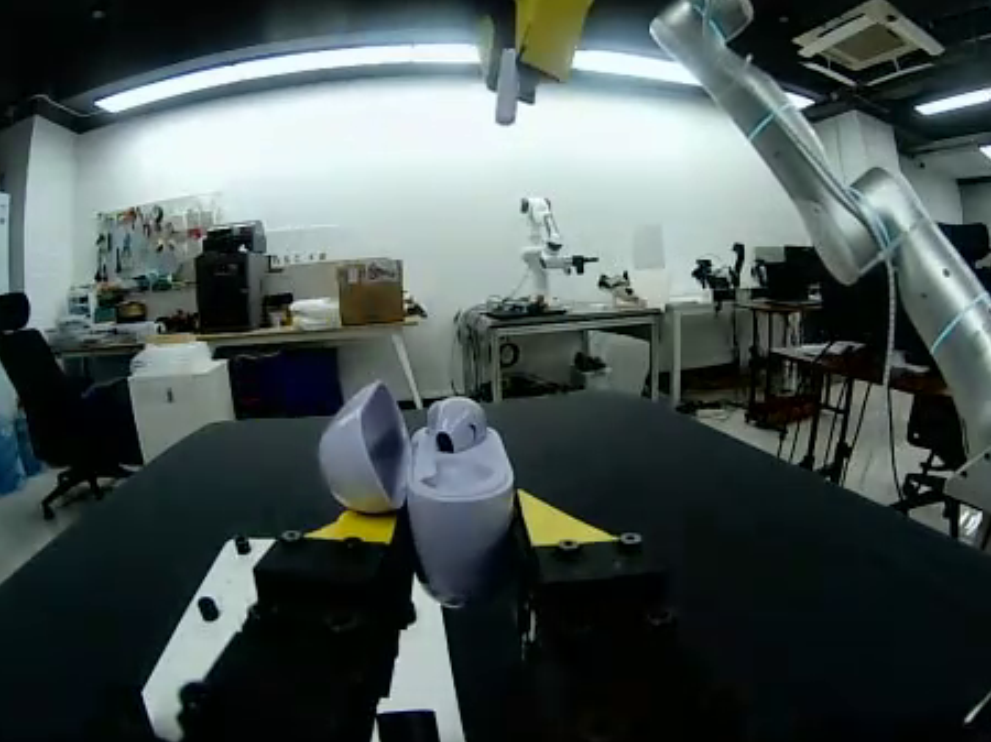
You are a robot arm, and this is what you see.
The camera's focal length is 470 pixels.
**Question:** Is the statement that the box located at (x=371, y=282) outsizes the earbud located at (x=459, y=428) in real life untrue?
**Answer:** No.

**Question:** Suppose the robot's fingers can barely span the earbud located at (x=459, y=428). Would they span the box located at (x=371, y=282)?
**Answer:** No.

